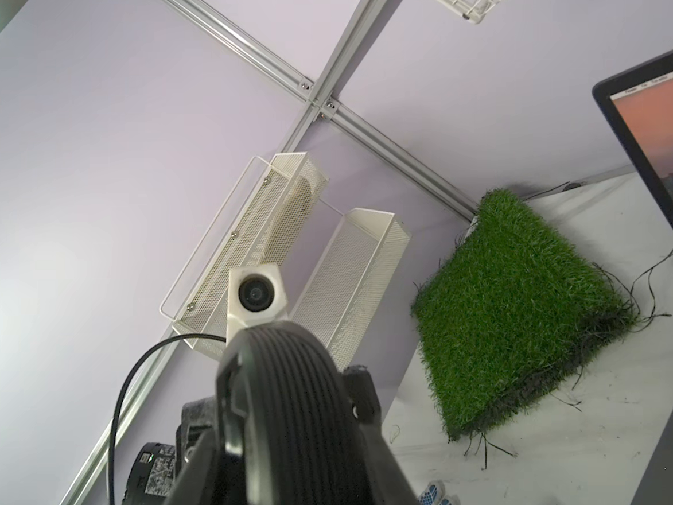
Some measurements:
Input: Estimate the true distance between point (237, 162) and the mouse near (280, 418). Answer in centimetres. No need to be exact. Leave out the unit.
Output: 70
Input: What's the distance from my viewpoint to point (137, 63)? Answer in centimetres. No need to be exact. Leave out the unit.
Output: 67
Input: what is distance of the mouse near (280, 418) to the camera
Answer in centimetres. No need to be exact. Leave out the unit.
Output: 7
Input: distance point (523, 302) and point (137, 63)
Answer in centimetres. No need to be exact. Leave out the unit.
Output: 74
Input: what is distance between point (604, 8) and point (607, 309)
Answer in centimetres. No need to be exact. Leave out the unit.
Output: 28
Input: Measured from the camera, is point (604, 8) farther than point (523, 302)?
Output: no
